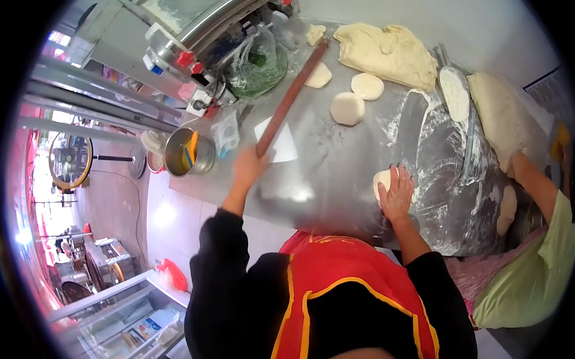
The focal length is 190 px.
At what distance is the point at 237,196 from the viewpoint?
1.293ft

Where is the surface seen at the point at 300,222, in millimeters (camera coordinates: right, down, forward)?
(39, 128, 552)

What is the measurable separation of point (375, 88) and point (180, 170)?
654 millimetres

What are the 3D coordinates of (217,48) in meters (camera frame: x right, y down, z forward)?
(-0.224, -0.405, 0.451)

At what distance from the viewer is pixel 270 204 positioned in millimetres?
575

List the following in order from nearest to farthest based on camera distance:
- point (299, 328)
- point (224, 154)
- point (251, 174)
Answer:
point (299, 328)
point (251, 174)
point (224, 154)

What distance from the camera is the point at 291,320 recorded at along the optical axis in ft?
0.562

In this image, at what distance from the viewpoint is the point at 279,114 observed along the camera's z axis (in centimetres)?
45.2

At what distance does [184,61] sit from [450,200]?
0.828 metres

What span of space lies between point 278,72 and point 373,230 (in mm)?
556

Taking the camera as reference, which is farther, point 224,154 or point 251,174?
point 224,154

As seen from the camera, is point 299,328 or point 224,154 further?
point 224,154

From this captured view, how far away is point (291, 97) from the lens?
45.0cm

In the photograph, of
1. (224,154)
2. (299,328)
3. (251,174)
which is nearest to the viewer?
(299,328)

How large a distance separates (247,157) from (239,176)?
0.052 m

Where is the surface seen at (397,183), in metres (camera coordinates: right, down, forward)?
(0.306, 0.009, 0.460)

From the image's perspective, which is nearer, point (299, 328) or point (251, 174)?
point (299, 328)

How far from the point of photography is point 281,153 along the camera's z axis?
0.550 m

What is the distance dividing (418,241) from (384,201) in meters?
0.148

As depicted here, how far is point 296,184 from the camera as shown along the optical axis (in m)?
0.542

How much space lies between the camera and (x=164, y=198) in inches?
61.30

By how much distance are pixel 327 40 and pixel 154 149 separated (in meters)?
0.813

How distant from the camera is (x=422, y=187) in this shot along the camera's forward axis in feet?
1.537
